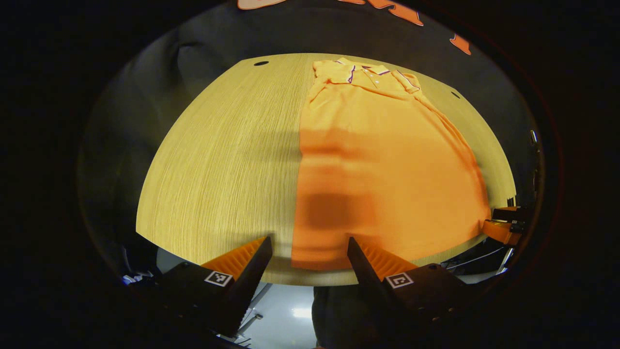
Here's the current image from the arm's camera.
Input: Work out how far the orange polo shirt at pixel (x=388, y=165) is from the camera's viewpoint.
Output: 19.4 cm.
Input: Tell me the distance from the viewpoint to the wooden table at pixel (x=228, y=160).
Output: 20.8 cm.
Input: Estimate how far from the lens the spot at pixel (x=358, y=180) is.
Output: 18.6 cm.
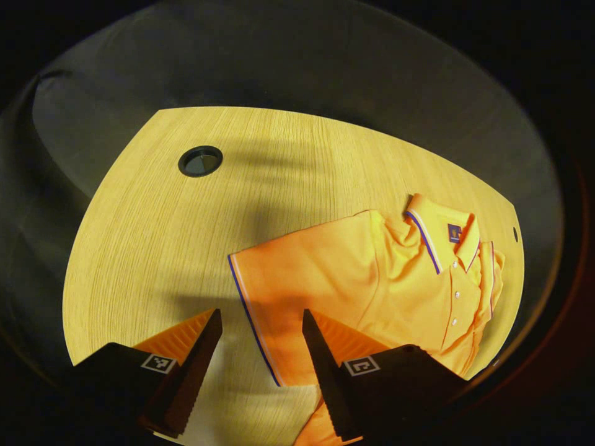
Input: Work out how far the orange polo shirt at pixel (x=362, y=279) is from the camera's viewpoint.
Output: 19.0 cm.
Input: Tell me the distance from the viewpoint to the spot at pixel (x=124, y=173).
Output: 19.1 cm.
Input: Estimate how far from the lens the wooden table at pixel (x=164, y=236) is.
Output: 17.2 cm.
